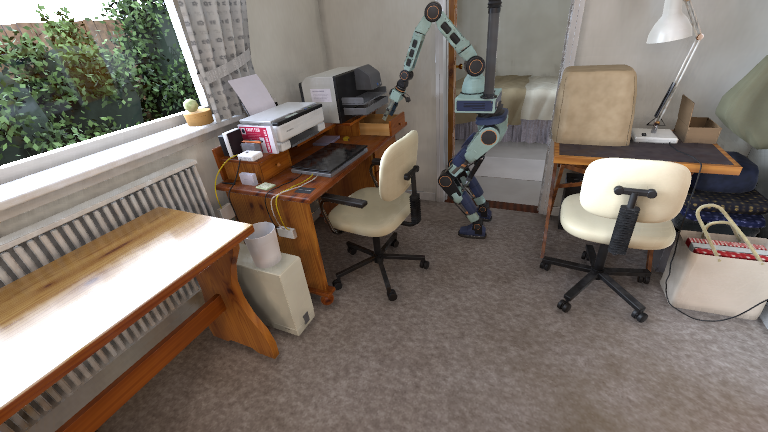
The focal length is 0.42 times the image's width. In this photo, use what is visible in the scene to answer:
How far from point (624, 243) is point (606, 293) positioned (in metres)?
0.518

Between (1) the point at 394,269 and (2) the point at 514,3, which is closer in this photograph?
(1) the point at 394,269

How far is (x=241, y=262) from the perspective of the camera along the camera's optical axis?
5.302ft

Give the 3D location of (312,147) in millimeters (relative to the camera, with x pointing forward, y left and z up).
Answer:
(2087, 442, 423)

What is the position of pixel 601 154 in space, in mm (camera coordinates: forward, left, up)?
(1704, -1097, 310)

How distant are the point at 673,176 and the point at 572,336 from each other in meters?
0.799

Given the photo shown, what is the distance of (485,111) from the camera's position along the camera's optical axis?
73.20 inches

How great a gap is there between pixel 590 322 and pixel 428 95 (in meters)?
1.717

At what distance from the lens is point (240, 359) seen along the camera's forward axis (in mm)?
1625

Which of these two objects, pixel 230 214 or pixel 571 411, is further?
pixel 230 214

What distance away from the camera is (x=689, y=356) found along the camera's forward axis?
143.4 cm

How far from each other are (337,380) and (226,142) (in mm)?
1219

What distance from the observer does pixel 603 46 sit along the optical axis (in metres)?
1.880

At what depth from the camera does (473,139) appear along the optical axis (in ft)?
6.684

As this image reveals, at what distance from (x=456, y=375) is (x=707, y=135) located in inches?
67.40

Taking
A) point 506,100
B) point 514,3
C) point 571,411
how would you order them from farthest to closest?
point 514,3
point 506,100
point 571,411

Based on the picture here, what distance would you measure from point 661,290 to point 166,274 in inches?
88.25

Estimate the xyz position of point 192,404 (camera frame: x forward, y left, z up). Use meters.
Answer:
(1.448, 0.820, -0.807)

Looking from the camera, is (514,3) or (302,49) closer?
(302,49)

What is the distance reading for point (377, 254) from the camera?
202.6cm

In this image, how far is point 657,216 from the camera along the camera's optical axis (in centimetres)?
132.3

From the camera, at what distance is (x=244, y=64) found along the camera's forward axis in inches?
71.64

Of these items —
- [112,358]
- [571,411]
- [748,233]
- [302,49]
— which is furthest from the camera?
[302,49]
